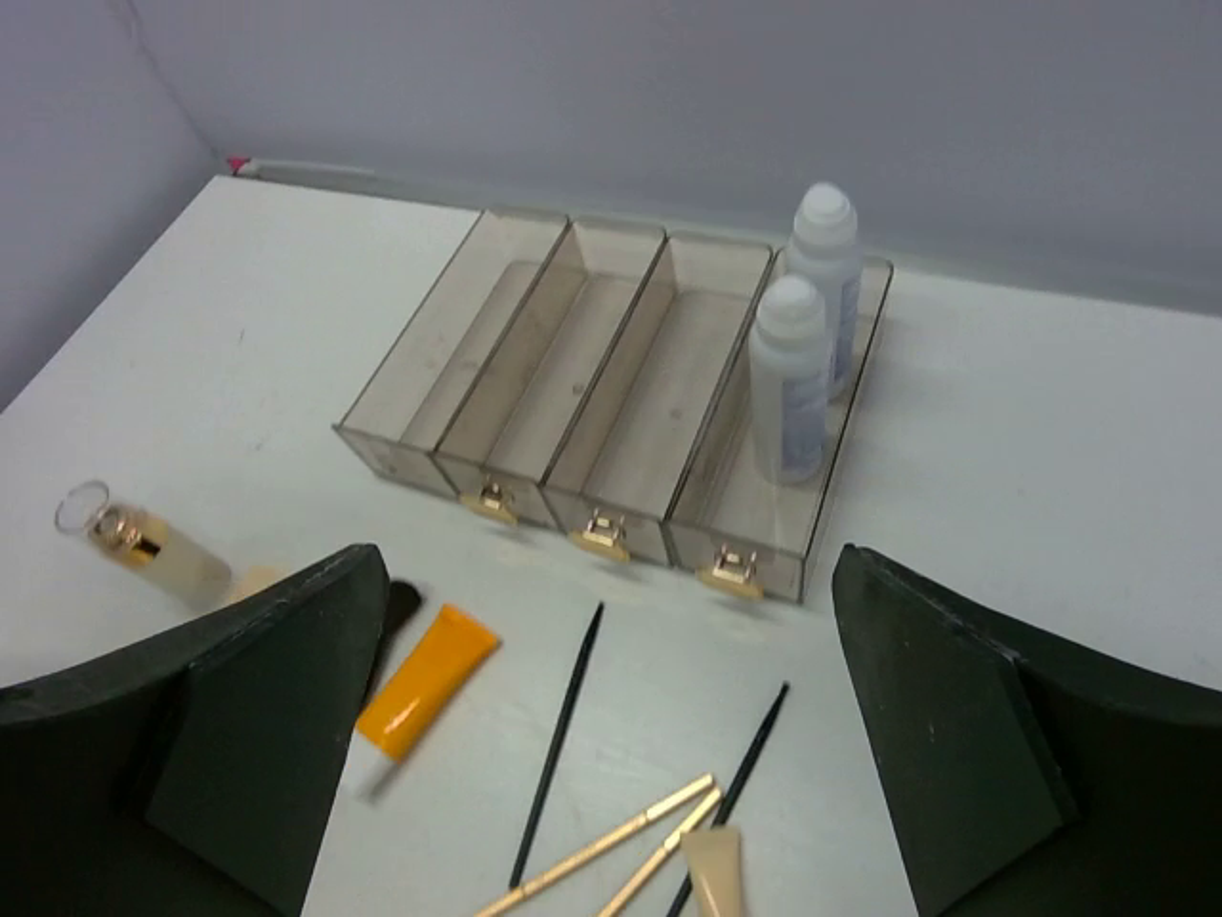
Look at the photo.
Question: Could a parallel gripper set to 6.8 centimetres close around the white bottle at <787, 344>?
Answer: yes

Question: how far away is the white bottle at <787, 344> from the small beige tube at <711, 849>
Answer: ~25.5 centimetres

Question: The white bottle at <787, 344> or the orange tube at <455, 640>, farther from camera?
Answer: the orange tube

